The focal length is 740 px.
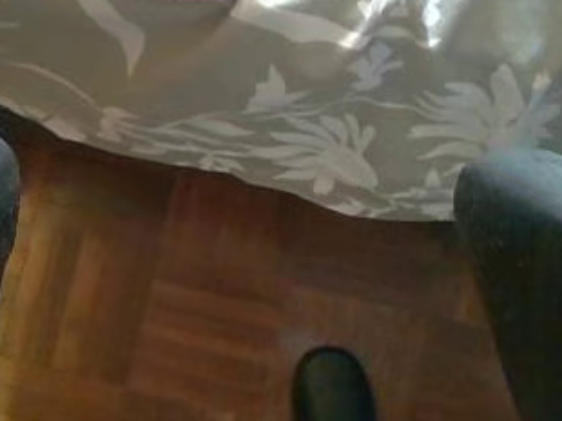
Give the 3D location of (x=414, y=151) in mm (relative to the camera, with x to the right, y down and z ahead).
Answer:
(72, -33, 416)

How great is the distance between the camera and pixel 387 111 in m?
0.38

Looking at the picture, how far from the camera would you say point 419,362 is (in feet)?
2.42

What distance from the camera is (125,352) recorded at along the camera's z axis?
2.369 ft

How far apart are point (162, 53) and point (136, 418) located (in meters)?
0.48

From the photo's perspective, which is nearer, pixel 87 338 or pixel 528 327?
pixel 528 327

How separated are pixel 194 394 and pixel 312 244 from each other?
0.19 meters

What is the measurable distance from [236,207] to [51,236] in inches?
7.35

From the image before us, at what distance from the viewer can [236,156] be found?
46.2 centimetres

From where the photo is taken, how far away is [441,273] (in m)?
0.74

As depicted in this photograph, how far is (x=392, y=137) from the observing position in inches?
15.85

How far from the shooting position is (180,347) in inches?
28.59

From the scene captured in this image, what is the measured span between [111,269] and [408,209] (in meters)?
0.35

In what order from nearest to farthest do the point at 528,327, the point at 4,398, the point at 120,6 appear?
1. the point at 528,327
2. the point at 120,6
3. the point at 4,398

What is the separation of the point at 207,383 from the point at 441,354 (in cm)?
22.6

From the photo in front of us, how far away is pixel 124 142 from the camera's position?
18.50 inches

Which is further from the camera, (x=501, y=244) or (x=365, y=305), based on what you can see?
(x=365, y=305)

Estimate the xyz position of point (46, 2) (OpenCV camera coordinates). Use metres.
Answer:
(-0.107, -0.094, 0.316)

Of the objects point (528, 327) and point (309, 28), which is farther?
point (309, 28)

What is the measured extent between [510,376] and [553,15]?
25.1 centimetres

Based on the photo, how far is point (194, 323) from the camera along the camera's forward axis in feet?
2.38

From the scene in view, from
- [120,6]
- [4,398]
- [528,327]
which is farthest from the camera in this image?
[4,398]

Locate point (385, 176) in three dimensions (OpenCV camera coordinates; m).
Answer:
(0.061, -0.021, 0.453)
